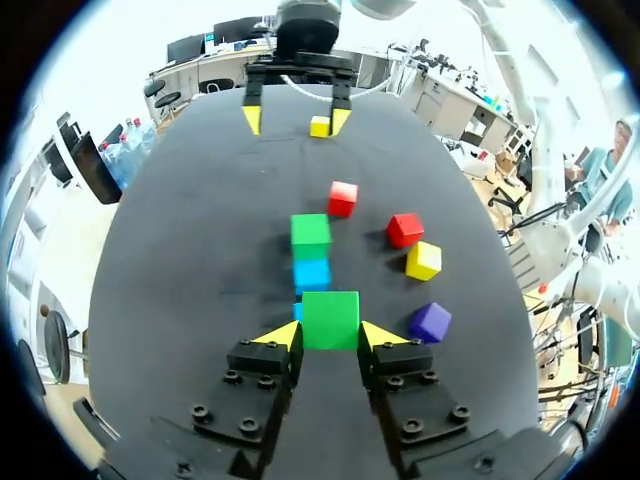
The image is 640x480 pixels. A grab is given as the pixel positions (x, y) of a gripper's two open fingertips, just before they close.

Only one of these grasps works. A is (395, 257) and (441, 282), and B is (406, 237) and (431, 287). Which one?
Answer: A

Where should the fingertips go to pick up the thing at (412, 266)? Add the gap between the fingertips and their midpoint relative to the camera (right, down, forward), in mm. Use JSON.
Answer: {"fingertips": [[389, 257], [445, 282]], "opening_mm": 80, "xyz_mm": [105, 30, 230]}

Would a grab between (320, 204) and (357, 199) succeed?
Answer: Yes

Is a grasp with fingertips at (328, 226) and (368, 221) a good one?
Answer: No

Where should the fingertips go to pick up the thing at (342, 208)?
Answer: [[321, 199], [360, 208]]

